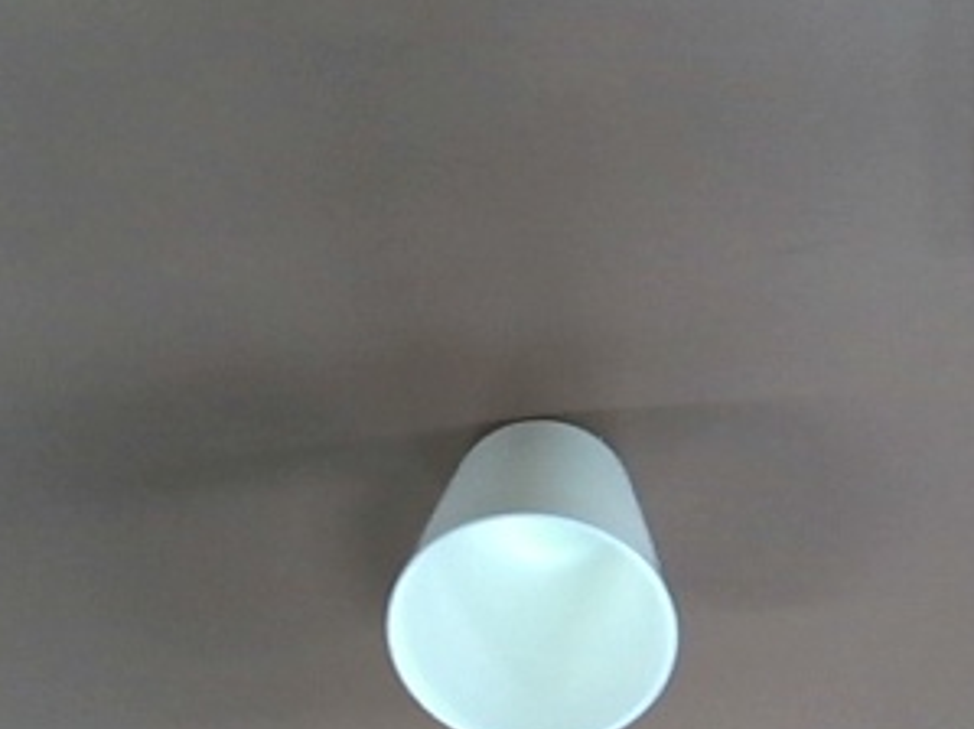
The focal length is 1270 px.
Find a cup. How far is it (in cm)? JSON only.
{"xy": [532, 626], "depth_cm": 38.9}
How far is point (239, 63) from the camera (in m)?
0.345
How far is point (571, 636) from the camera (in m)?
0.383
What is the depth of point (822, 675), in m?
0.436
